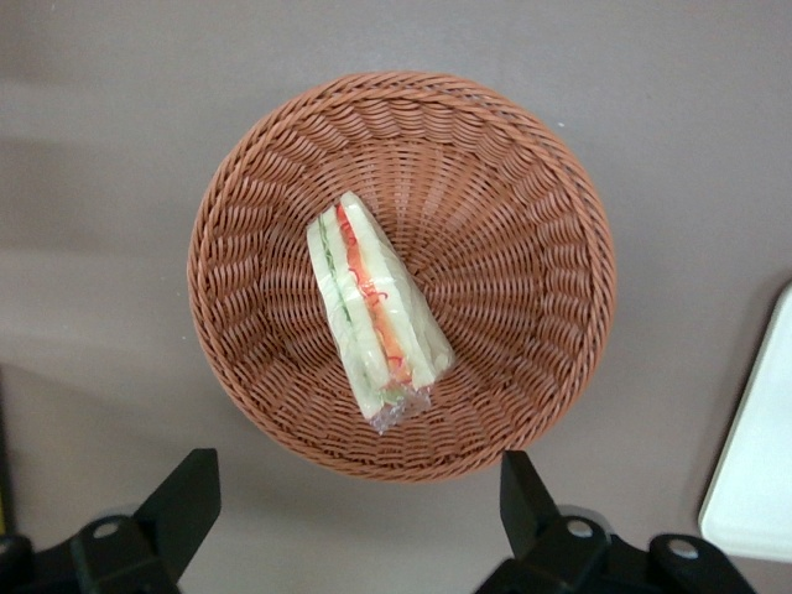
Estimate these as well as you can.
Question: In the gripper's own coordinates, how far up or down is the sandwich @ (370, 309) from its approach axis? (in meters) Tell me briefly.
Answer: Move the gripper 0.027 meters up.

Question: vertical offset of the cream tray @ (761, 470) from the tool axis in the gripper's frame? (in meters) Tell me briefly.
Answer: Move 0.133 meters down.

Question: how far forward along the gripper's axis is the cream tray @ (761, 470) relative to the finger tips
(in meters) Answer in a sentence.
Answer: Projected onto the approach axis, the distance from the fingertips to the cream tray @ (761, 470) comes to 0.230 meters.

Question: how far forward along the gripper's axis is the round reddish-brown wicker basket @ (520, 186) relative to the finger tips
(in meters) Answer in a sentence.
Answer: Projected onto the approach axis, the distance from the fingertips to the round reddish-brown wicker basket @ (520, 186) comes to 0.192 meters.

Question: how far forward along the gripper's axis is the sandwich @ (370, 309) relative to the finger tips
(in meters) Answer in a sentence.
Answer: Projected onto the approach axis, the distance from the fingertips to the sandwich @ (370, 309) comes to 0.134 meters.

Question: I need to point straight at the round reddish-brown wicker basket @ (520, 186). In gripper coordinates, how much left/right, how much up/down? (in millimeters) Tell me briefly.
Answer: Go 98 millimeters right and 104 millimeters up.

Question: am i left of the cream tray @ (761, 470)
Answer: Yes.

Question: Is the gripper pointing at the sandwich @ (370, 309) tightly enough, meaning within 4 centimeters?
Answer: Yes.

